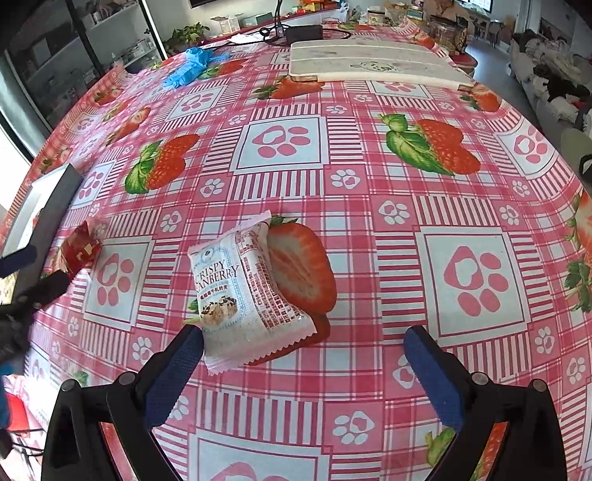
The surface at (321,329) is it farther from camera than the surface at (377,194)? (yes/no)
no
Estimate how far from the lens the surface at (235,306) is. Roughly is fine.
~11 centimeters
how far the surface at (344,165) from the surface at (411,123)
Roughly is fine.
~9 centimeters
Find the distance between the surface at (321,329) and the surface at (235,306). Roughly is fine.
~4 centimeters
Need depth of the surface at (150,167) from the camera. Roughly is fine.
~21 centimeters
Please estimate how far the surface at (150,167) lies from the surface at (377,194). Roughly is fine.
~21 centimeters
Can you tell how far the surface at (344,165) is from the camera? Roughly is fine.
~17 centimeters
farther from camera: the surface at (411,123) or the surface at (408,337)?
the surface at (411,123)
